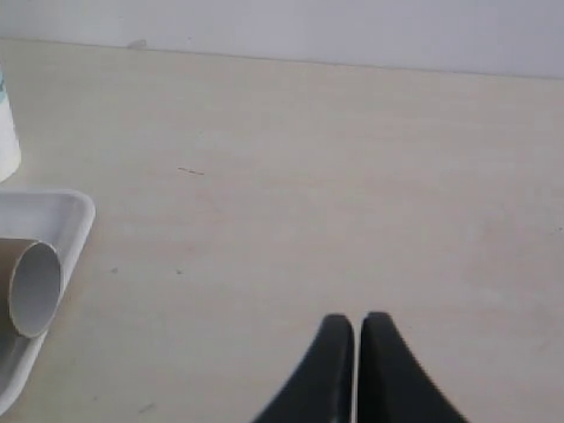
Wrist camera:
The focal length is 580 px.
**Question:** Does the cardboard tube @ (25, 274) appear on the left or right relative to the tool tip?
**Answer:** left

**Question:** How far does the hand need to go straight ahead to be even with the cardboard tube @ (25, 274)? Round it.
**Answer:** 0.18 metres

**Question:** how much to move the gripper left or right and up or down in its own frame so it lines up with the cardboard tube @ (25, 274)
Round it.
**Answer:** left 0.17 metres, down 0.07 metres

